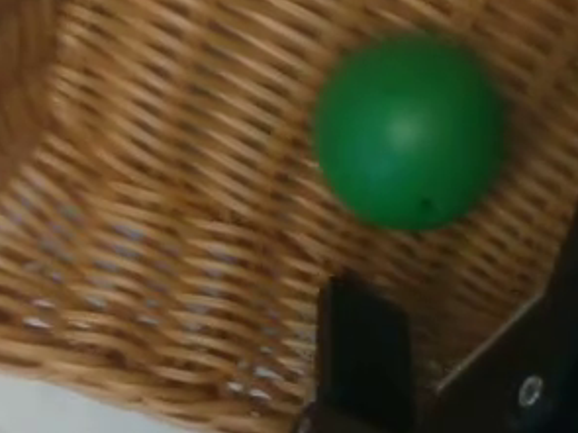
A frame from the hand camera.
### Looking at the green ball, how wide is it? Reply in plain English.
roughly 43 mm

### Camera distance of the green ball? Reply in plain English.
The camera is 263 mm from the green ball.

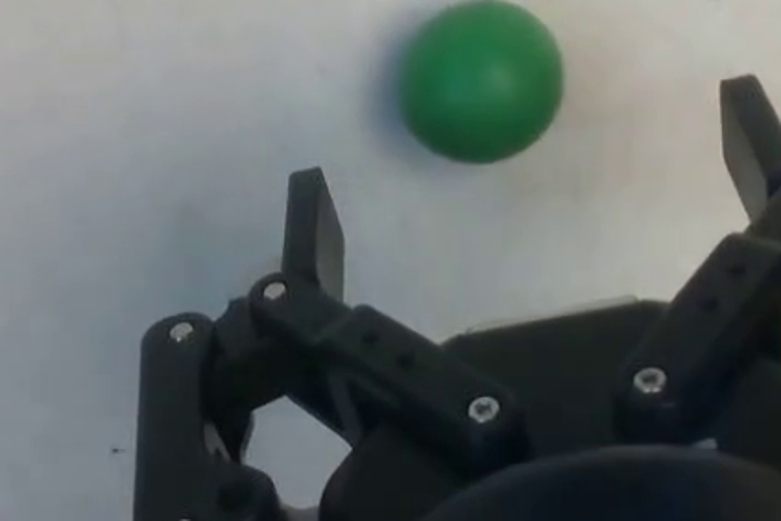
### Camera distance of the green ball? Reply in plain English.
The camera is 280 mm from the green ball.

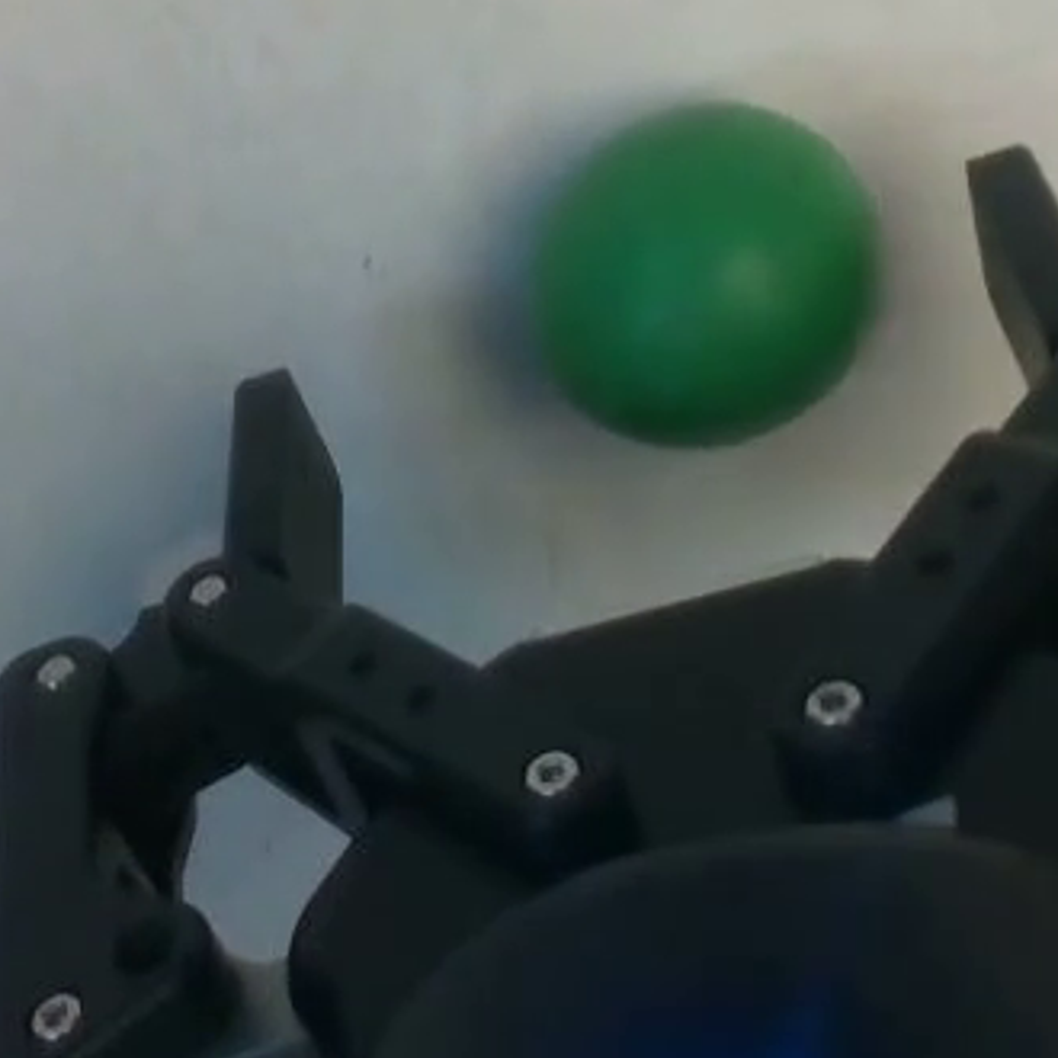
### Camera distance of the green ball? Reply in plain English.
The camera is 227 mm from the green ball.

